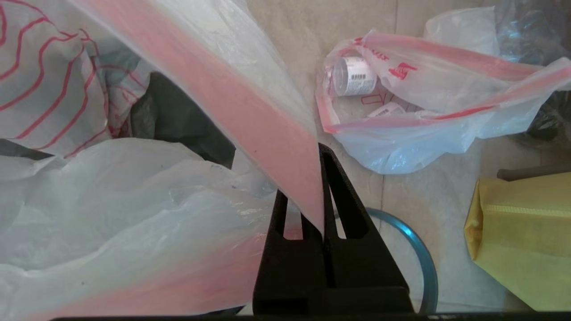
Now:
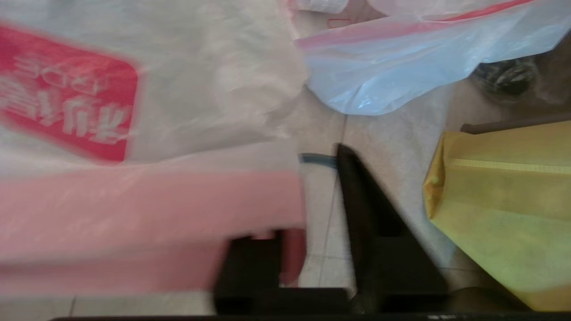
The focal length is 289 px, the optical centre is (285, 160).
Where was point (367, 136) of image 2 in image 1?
[404, 188]
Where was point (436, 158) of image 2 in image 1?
[474, 203]
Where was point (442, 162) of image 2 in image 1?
[479, 207]
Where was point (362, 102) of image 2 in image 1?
[393, 165]
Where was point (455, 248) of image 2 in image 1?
[505, 290]
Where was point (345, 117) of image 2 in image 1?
[383, 175]
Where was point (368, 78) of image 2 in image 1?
[393, 150]
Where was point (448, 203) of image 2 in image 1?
[488, 246]
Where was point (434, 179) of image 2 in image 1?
[474, 223]
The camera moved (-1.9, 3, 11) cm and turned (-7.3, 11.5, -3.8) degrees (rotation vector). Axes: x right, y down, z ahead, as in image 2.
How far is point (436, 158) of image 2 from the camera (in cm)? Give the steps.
Match in image 1: (474, 203)
Lens distortion: small
Corrected for the turn = (474, 203) rotated by (7.3, -11.5, 3.8) degrees = (397, 173)
Disparity in x = 397 - 436 = -39 px
Pixels from centre = 397 - 285 = 112 px
Depth = (focal length * move right - pixels from centre * move ahead) / disparity = (289 * (-1.9) - 112 * 11) / (-39) = (-549.1 - 1232) / (-39) = -1781.1 / (-39) = 45.7 cm
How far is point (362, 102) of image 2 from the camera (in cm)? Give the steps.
Match in image 1: (393, 165)
Lens distortion: small
Corrected for the turn = (393, 165) rotated by (7.3, -11.5, 3.8) degrees = (332, 134)
Disparity in y = 134 - 102 = 32 px
Pixels from centre = 134 - 160 = -26 px
Depth = (focal length * move down - pixels from centre * move ahead) / disparity = (289 * 3 - (-26) * 11) / 32 = (867 - (-286)) / 32 = 1153 / 32 = 36.0 cm
